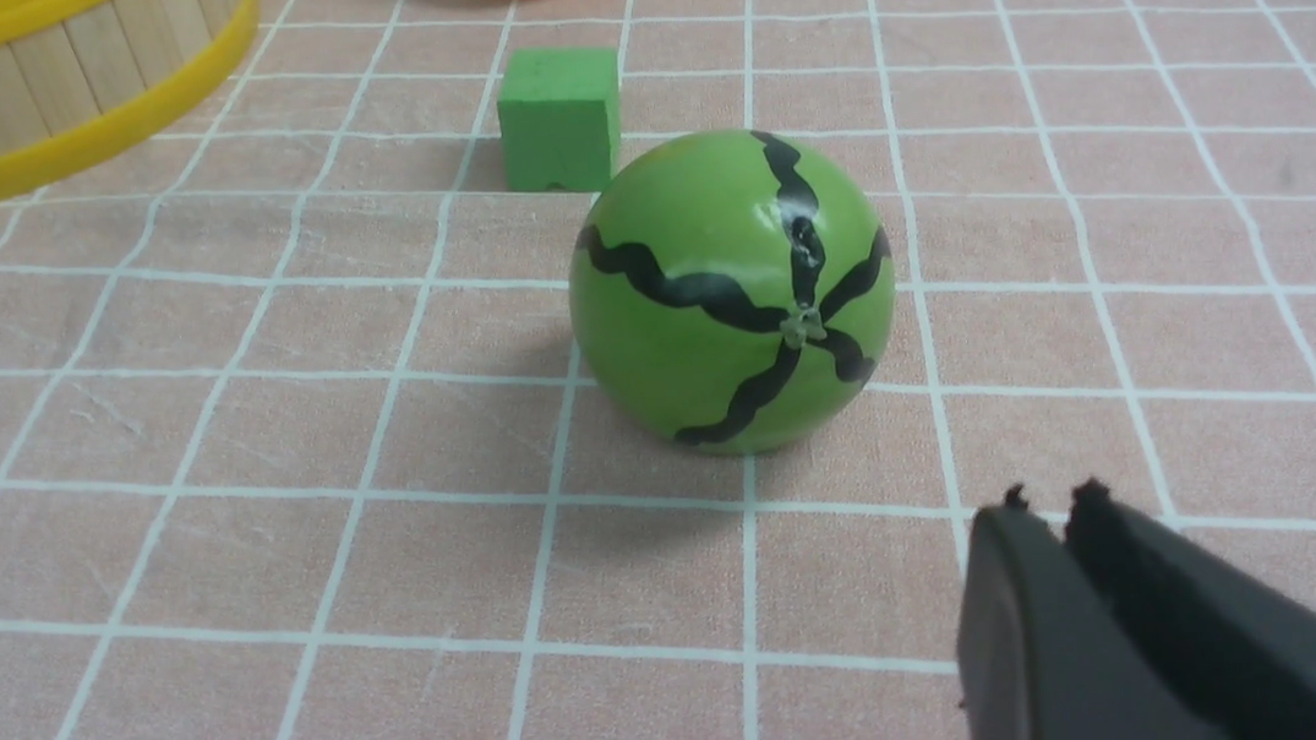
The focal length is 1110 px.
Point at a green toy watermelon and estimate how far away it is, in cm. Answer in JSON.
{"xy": [731, 260], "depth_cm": 22.8}
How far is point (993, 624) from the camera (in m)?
0.091
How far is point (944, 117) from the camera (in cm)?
37.7
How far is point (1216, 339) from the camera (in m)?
0.296
